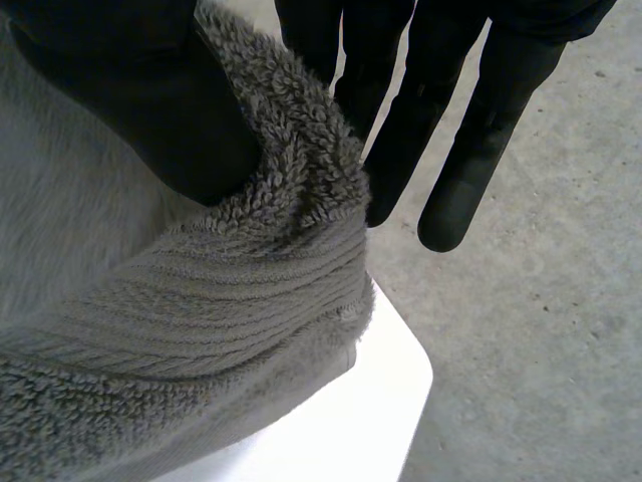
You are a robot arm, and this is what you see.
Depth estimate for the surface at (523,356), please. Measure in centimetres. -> I'd say 63.9 centimetres.
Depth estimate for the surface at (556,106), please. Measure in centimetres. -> I'd say 54.9 centimetres.
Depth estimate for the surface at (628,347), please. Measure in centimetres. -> I'd say 56.9 centimetres.
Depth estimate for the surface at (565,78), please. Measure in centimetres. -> I'd say 53.8 centimetres.
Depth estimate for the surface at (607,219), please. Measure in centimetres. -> I'd say 54.9 centimetres.
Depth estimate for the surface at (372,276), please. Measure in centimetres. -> I'd say 72.9 centimetres.
